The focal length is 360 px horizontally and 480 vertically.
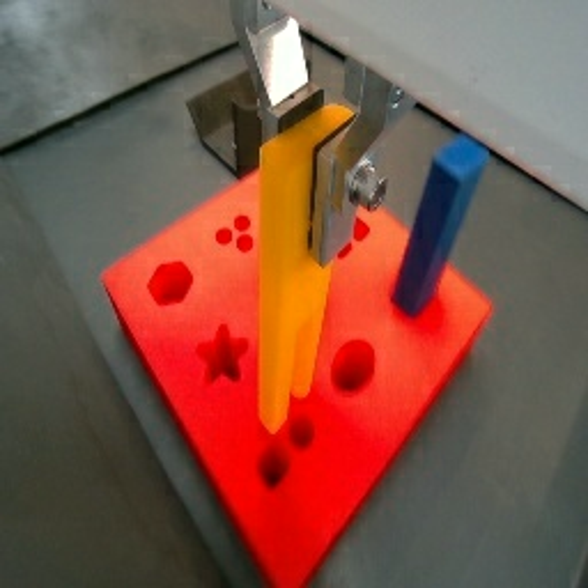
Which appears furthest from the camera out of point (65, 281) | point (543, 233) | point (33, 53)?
point (33, 53)

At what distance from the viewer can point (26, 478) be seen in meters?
0.190

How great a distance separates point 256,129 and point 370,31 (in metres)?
0.366

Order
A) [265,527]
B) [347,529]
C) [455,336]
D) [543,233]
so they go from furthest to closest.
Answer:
[543,233] → [455,336] → [347,529] → [265,527]

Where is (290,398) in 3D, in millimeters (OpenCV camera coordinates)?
(2, 52, 245)

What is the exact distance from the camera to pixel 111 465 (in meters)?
0.233

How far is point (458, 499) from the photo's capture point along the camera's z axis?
263 mm

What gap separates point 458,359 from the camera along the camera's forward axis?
0.271 meters

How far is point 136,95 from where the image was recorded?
1.745 ft

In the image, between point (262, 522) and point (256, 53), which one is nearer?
point (256, 53)

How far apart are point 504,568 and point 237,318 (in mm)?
227

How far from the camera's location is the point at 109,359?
0.312 m

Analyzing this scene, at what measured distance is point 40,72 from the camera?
465 mm

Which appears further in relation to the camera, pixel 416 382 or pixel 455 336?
pixel 455 336

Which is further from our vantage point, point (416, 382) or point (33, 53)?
point (33, 53)

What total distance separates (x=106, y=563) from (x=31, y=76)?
48.1 centimetres

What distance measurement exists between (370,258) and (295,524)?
0.176 metres

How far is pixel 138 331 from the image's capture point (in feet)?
0.875

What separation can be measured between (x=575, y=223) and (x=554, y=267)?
0.075 metres

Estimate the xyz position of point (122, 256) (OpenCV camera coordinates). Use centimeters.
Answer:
(-17.1, -3.1, 37.2)

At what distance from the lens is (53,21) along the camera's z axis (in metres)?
0.476

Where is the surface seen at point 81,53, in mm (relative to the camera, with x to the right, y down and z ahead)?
(-283, -251, 490)

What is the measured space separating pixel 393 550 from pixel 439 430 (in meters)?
0.083
